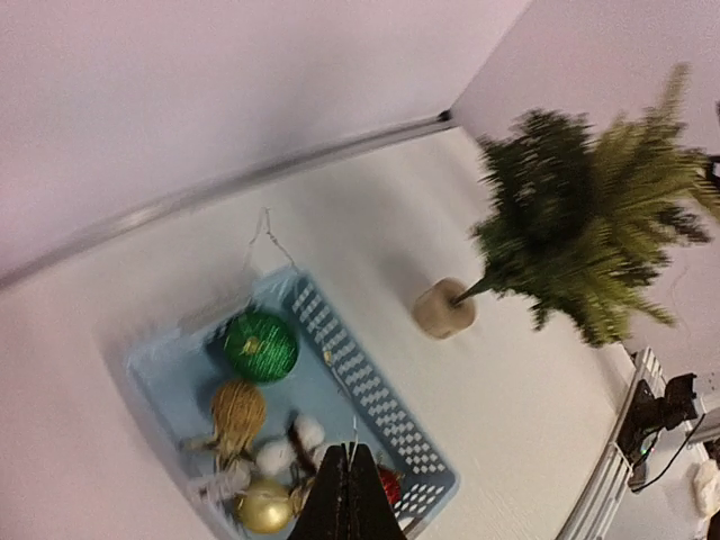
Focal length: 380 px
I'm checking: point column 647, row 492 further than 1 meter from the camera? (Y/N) N
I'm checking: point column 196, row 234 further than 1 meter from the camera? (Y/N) N
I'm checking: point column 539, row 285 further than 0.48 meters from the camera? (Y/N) N
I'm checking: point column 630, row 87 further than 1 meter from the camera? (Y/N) N
